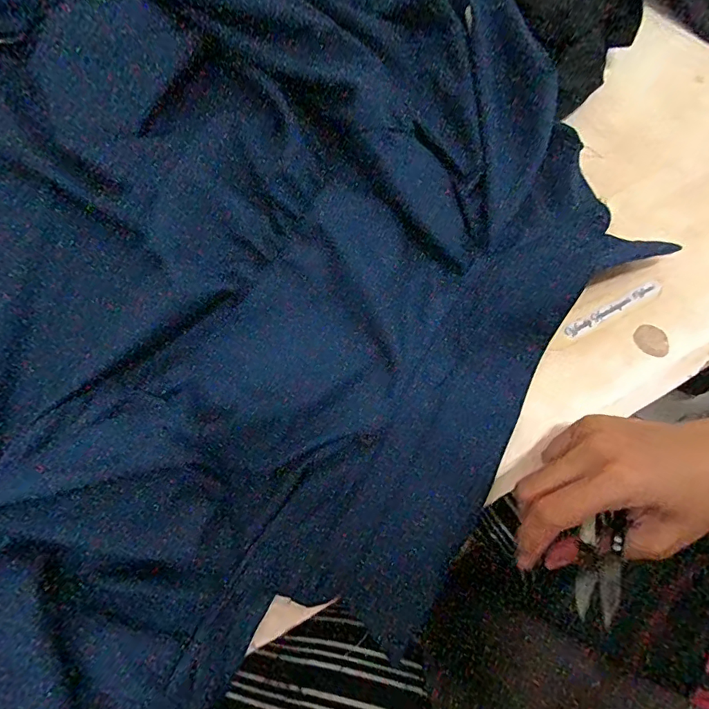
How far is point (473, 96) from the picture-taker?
0.362 meters

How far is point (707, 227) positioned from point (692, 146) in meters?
0.091

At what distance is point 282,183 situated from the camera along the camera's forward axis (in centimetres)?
36.8

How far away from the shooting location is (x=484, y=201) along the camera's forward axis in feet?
1.232

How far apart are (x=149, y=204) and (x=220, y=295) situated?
0.340 ft

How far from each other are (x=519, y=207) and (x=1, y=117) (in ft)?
1.549

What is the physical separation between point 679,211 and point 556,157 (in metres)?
0.119

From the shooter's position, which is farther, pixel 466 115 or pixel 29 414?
pixel 466 115

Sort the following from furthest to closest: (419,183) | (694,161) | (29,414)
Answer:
(694,161) > (419,183) > (29,414)

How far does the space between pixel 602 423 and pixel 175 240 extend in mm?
336

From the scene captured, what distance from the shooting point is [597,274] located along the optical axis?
1.223 ft

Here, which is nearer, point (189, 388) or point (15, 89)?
point (189, 388)

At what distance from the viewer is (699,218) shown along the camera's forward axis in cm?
39.1

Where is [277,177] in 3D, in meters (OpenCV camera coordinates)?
(-0.062, -0.143, 0.368)

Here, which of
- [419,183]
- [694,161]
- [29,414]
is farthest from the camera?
[694,161]

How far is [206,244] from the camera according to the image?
36.1 centimetres

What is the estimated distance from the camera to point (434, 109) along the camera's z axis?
1.193ft

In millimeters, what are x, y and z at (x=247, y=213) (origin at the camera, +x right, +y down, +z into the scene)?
(-87, -114, 368)

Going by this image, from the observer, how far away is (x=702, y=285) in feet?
1.209

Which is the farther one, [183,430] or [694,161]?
[694,161]

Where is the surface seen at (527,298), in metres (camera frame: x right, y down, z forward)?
(0.141, -0.045, 0.370)

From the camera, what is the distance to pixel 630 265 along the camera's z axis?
372mm

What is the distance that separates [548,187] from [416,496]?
0.899 feet
